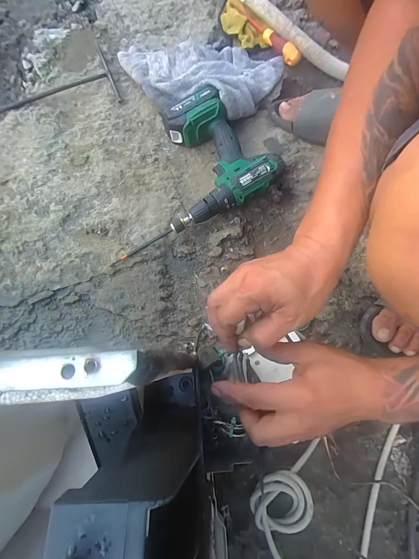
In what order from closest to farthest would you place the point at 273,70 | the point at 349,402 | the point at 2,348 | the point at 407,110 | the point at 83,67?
the point at 407,110 < the point at 349,402 < the point at 2,348 < the point at 273,70 < the point at 83,67

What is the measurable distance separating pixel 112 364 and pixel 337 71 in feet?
2.694

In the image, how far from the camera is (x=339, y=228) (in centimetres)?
22.9

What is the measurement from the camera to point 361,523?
1.170 ft

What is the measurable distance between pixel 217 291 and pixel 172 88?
1.508ft

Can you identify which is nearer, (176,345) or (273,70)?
(176,345)

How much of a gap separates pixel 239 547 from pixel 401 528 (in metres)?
0.223

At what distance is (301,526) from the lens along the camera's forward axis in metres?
0.337

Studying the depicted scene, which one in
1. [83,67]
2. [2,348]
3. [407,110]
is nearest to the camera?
[407,110]

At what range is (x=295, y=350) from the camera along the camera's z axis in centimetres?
27.7

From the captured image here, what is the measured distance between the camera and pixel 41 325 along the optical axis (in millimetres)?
453

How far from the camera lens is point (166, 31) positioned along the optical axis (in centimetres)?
64.2

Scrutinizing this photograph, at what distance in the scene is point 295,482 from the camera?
13.68 inches

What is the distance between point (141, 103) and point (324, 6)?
0.416 metres

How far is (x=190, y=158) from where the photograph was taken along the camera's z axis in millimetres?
541

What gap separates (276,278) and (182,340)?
10.63 inches

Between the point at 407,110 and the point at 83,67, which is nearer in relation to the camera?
the point at 407,110

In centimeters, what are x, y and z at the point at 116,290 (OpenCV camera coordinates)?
(-16.6, 1.9, 45.8)

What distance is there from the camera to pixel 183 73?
1.701 ft

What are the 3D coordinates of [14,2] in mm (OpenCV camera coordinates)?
(-764, -1087, 1011)

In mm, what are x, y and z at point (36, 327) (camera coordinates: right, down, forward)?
(-302, 84, 452)

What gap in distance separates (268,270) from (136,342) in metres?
0.306

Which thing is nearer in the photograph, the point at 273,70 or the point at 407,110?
the point at 407,110
